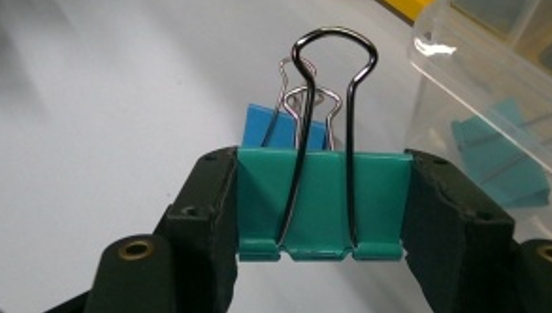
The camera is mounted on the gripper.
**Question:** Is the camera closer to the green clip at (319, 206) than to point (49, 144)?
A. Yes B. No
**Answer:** A.

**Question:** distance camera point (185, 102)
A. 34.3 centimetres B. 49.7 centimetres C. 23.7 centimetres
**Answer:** C.

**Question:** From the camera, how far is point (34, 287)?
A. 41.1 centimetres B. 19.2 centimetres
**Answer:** B.

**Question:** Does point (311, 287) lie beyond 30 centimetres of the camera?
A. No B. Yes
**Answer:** A.

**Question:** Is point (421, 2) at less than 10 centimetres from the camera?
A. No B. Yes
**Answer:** A.

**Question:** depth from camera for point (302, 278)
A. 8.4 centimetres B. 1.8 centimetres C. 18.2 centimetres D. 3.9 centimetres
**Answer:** C.

